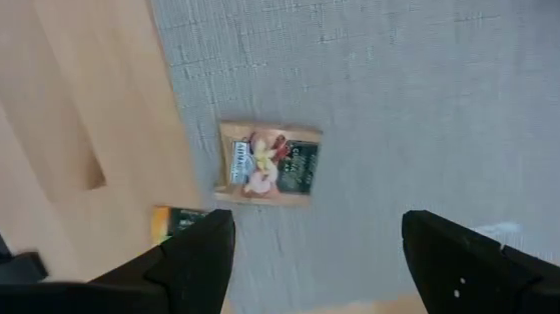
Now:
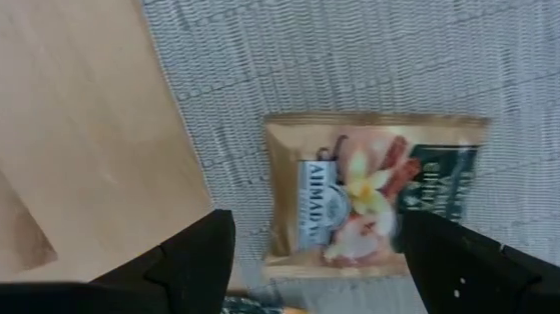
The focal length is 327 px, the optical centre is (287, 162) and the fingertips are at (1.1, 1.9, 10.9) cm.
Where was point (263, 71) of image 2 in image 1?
[220, 99]
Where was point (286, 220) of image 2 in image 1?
[225, 169]
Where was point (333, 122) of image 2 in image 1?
[250, 125]
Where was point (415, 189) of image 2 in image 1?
[288, 160]
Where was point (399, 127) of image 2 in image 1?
[281, 130]
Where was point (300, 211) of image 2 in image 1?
[233, 164]
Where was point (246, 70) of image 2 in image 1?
[213, 98]
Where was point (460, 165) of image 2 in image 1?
[309, 151]
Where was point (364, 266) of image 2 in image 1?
[263, 198]
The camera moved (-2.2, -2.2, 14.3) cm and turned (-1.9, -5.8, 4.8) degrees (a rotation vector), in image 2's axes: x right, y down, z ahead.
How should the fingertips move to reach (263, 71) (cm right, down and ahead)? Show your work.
Match in image 1: (220, 99)
Lens distortion: small
With the camera's turn undone = (220, 99) rotated by (1.9, 5.8, -4.8) degrees = (248, 93)
Disparity in y = 93 - 71 = 22 px
Pixels from centre = 93 - 162 = -69 px
Depth = (focal length * move down - pixels from centre * move ahead) / disparity = (327 * (-2.2) - (-69) * 14.3) / 22 = (-719.4 - (-986.7)) / 22 = 267.3 / 22 = 12.2 cm
Right of the camera = (x - centre x) * depth / focal length = (263 - 287) * 12.2 / 327 = -0.9 cm
Down from the camera = (y - centre y) * depth / focal length = (71 - 162) * 12.2 / 327 = -3.4 cm
Offset = (right, down, depth) - fingertips = (-0.9, -3.4, 12.2) - (1.1, 1.9, 10.9) = (-2.0, -5.3, 1.3) cm
Between the fingers? no
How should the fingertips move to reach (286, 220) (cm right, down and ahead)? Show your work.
Match in image 1: (225, 169)
Lens distortion: small
With the camera's turn undone = (225, 169) rotated by (1.9, 5.8, -4.8) degrees = (259, 162)
Disparity in y = 162 - 220 = -58 px
Pixels from centre = 162 - 162 = 0 px
Depth = (focal length * move down - pixels from centre * move ahead) / disparity = (327 * (-2.2) - 0 * 14.3) / (-58) = (-719.4 - 0) / (-58) = -719.4 / (-58) = 12.4 cm
Right of the camera = (x - centre x) * depth / focal length = (286 - 287) * 12.4 / 327 = 0.0 cm
Down from the camera = (y - centre y) * depth / focal length = (220 - 162) * 12.4 / 327 = 2.2 cm
Offset = (right, down, depth) - fingertips = (0.0, 2.2, 12.4) - (1.1, 1.9, 10.9) = (-1.1, 0.3, 1.5) cm
Between the fingers? maybe
